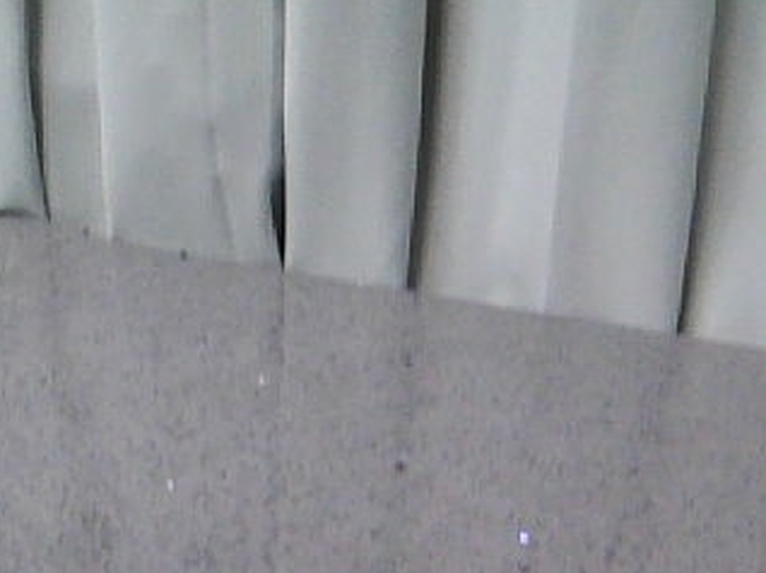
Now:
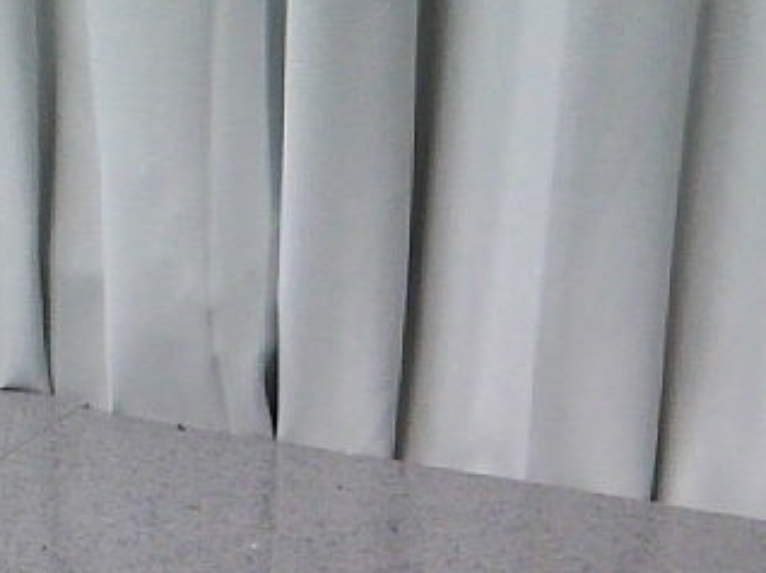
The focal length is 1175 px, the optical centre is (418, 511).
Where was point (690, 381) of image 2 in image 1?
[722, 204]
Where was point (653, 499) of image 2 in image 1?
[679, 330]
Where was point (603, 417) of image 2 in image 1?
[629, 244]
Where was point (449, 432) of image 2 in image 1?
[465, 256]
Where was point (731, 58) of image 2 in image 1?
out of view
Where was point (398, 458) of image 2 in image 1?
[412, 287]
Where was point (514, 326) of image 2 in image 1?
[536, 143]
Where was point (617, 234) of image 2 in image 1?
[650, 39]
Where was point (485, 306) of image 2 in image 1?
[505, 122]
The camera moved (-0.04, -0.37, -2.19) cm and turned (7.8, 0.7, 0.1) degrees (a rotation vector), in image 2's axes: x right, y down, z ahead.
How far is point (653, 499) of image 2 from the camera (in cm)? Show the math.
Same point in image 1: (679, 330)
Lens distortion: small
Corrected for the turn = (679, 330) rotated by (-7.8, -0.7, -0.1) degrees = (661, 491)
Disparity in x = 661 - 653 = 8 px, too small to triangulate
Depth by eye ≈ 75.2 cm
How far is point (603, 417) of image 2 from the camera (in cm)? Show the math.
Same point in image 1: (629, 244)
Lens distortion: small
Corrected for the turn = (629, 244) rotated by (-7.8, -0.7, -0.1) degrees = (610, 408)
Disparity in y = 408 - 417 = -9 px, too small to triangulate
Depth by eye ≈ 73.0 cm
